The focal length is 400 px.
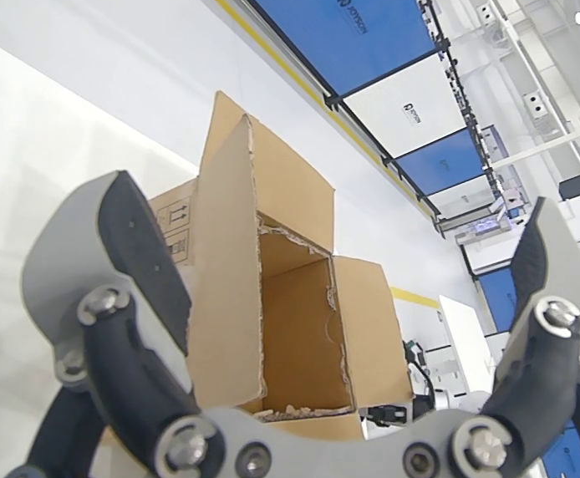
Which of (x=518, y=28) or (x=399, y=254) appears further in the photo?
(x=518, y=28)

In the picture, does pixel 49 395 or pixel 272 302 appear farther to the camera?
pixel 272 302

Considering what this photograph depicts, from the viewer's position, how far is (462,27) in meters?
6.261

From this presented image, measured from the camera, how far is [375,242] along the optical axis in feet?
11.123

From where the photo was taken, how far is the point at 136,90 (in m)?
1.520

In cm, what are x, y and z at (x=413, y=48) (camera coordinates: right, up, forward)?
(97.5, 151.7, 292.7)

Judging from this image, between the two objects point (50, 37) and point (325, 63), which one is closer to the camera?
point (50, 37)

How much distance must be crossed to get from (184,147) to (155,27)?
1.928 feet

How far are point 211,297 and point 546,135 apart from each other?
301.28 inches

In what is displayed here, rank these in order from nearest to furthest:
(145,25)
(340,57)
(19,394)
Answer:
(19,394)
(145,25)
(340,57)

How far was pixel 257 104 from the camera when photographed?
7.635 feet

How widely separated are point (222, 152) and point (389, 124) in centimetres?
382.3

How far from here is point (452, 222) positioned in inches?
229.79

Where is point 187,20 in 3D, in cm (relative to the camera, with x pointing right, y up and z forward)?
(-53.5, 111.7, 196.5)

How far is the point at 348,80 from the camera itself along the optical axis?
3.231m

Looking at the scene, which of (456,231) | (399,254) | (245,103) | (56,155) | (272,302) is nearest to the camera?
(56,155)

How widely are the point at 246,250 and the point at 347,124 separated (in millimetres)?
3651

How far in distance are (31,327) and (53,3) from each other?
1.349 m

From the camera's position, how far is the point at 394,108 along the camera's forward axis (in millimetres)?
3623

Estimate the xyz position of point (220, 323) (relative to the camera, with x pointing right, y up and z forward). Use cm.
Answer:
(-5.1, -6.3, 31.6)

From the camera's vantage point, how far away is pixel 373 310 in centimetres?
69.7

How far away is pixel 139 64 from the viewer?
1570mm

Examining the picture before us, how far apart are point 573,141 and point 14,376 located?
7961 millimetres
